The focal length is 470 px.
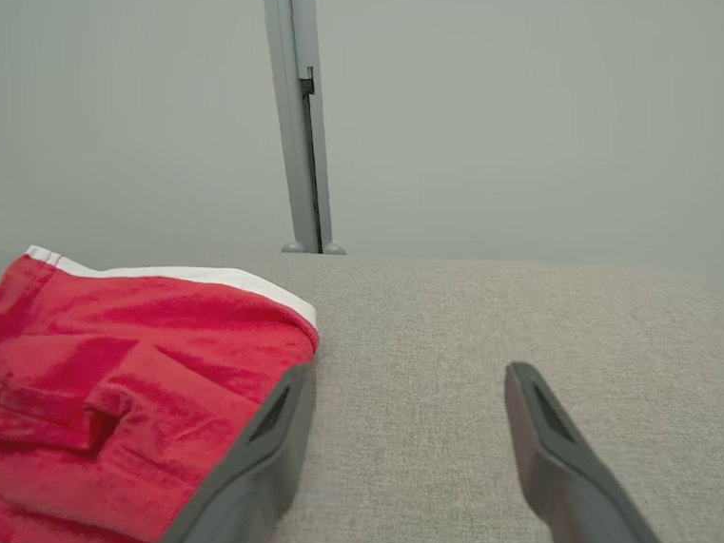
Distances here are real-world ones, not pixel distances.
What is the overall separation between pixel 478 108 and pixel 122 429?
661mm

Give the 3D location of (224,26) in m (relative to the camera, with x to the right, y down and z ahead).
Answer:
(-0.188, -0.334, 0.711)

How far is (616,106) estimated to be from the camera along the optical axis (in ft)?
2.239

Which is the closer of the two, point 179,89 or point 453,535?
point 453,535

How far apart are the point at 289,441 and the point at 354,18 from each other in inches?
27.74

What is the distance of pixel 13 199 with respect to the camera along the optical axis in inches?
34.28

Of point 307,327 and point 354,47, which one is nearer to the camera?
point 307,327

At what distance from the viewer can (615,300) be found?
37.6cm

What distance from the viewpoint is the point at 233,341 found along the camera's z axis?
0.824 ft

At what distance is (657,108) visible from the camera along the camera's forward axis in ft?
2.217

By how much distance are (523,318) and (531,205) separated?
1.526 feet

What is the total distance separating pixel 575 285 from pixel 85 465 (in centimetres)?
37.4

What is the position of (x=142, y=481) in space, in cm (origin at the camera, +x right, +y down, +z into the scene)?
(-8.2, 7.8, 17.2)

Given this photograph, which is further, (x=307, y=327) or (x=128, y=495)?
(x=307, y=327)

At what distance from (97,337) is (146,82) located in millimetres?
644

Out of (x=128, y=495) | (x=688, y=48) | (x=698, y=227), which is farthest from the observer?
(x=698, y=227)

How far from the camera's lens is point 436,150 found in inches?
29.27

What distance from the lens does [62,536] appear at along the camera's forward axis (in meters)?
0.178

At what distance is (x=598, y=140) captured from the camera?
2.310 ft

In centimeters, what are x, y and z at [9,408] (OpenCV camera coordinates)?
(-13.9, 5.4, 18.8)

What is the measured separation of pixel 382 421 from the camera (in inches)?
9.63

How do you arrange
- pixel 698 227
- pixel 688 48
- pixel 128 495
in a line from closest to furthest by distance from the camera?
pixel 128 495 → pixel 688 48 → pixel 698 227

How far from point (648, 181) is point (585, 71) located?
0.197 metres
